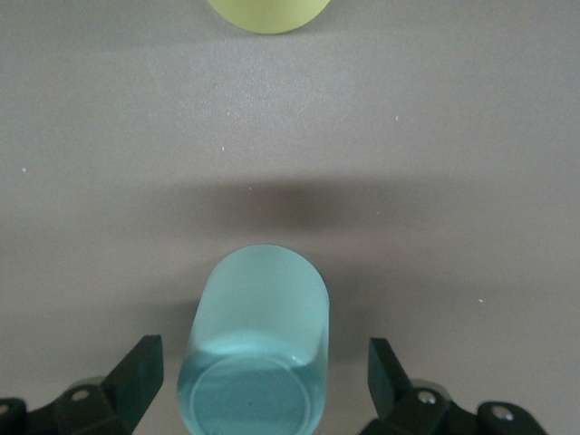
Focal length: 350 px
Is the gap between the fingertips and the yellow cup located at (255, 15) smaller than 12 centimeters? no
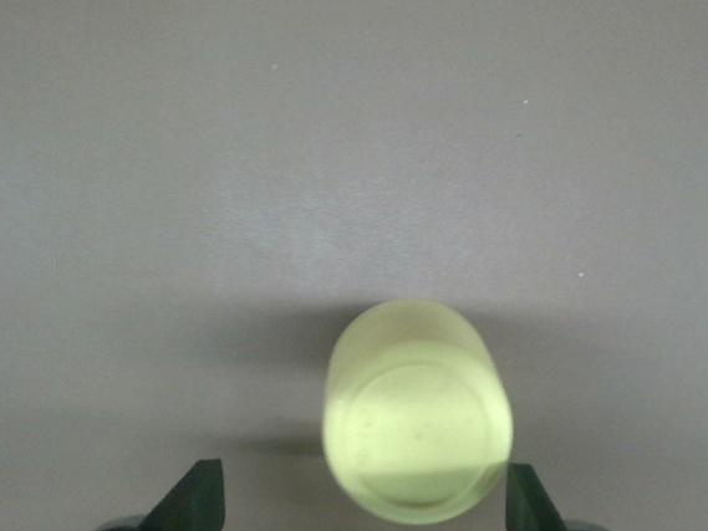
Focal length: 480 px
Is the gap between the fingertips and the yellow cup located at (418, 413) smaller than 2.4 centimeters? no
